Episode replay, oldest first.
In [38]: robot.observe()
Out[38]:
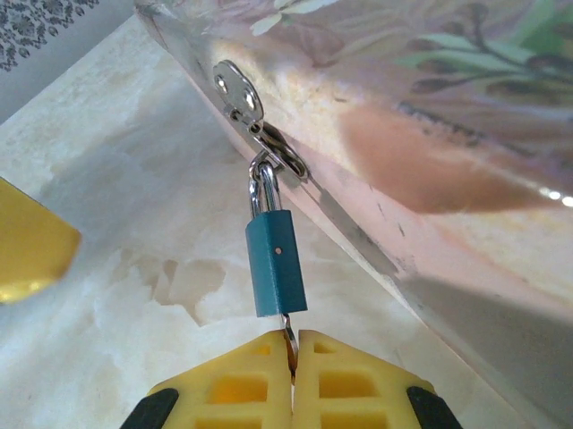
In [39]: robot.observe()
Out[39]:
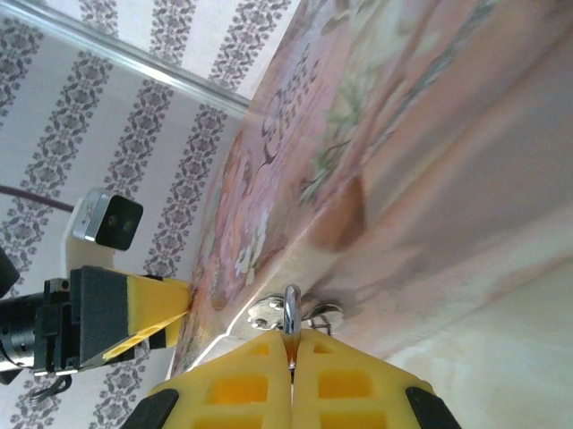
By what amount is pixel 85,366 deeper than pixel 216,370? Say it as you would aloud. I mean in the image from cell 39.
Fourteen centimetres.

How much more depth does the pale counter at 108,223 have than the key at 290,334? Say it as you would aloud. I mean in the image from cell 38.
Thirteen centimetres.

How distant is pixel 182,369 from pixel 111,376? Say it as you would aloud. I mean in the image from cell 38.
Four centimetres.

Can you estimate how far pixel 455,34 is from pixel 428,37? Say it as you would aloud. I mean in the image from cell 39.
One centimetre.

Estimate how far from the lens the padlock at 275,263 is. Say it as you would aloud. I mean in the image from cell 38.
Eight centimetres.

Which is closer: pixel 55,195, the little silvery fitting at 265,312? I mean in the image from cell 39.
The little silvery fitting at 265,312.

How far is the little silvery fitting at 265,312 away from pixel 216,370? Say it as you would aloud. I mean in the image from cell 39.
Five centimetres.

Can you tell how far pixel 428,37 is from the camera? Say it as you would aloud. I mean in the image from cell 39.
Seven centimetres.

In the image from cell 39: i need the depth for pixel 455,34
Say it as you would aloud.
Six centimetres.

